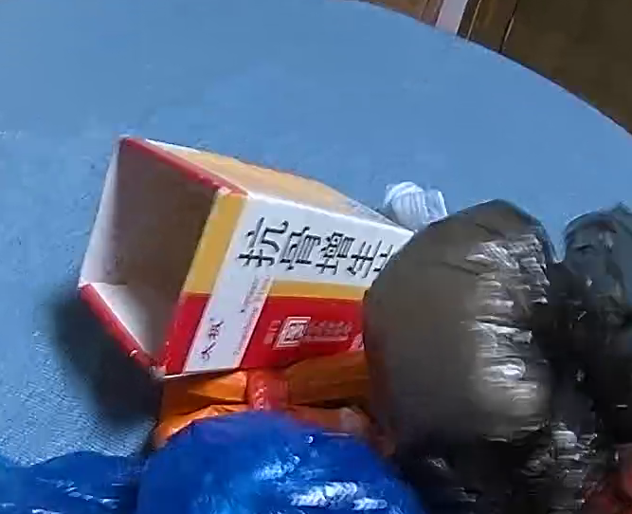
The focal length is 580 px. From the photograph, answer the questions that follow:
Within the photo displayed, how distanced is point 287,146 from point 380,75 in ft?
0.506

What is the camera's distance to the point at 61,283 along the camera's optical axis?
0.657ft

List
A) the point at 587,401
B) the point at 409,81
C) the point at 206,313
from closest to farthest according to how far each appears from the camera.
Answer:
the point at 587,401, the point at 206,313, the point at 409,81

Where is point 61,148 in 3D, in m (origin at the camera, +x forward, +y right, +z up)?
(0.268, -0.123, 0.059)

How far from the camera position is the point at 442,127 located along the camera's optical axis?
0.377 metres

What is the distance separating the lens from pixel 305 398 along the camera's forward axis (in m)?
0.152

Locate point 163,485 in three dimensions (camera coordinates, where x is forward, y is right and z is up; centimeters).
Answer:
(9.5, -2.7, -4.0)

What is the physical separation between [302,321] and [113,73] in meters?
0.261

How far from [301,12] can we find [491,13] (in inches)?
82.81

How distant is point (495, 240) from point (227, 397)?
0.079m

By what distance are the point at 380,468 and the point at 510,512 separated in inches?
1.10

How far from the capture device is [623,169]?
438 mm

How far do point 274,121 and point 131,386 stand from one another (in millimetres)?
196

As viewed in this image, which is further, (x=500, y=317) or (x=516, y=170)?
(x=516, y=170)

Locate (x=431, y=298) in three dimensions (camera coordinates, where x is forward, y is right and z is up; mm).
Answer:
(113, 23, -7)

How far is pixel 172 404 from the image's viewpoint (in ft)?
0.489

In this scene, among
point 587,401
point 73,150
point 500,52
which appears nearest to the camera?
point 587,401

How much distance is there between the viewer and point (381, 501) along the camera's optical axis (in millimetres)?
98

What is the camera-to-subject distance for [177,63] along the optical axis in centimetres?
36.9

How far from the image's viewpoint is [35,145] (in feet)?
0.873

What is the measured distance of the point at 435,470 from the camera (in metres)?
0.108

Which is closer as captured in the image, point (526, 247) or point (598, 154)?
point (526, 247)

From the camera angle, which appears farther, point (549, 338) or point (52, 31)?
point (52, 31)
